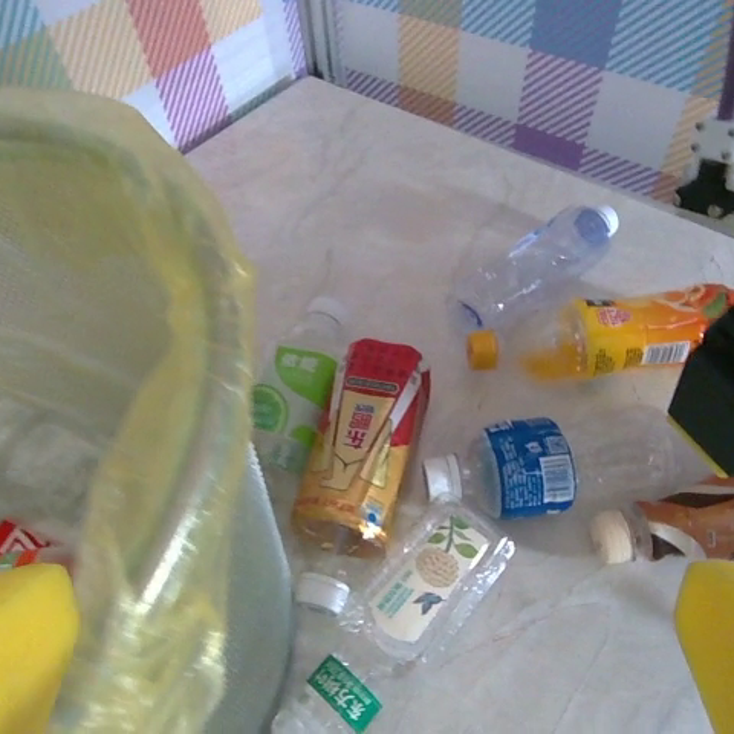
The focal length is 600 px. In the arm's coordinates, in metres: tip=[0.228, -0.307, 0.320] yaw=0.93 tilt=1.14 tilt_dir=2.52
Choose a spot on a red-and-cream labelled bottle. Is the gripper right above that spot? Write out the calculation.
Red-and-cream labelled bottle: pixel (357, 457)
Going straight down, the gripper lands: below the picture
Error right in the picture ≈ -0.017 m
Error up in the picture ≈ 0.162 m
Picture right, in the arm's axes = (cos(yaw), sin(yaw)) = (cos(0.93), sin(0.93)) = (0.598, 0.802)
Picture up, in the arm's axes = (-sin(yaw), cos(yaw)) = (-0.802, 0.598)
Move = error right × picture right + error up × picture up = -0.017 × (0.598, 0.802) + 0.162 × (-0.802, 0.598) = (-0.140, 0.083) m
Target = tip + move = (0.228, -0.307) + (-0.140, 0.083) = (0.088, -0.224) m
Distance to move = √((-0.140)² + 0.083²) = 0.163 m
Lined up (within 0.02 m)? 0.163 ≥ 0.02, so no
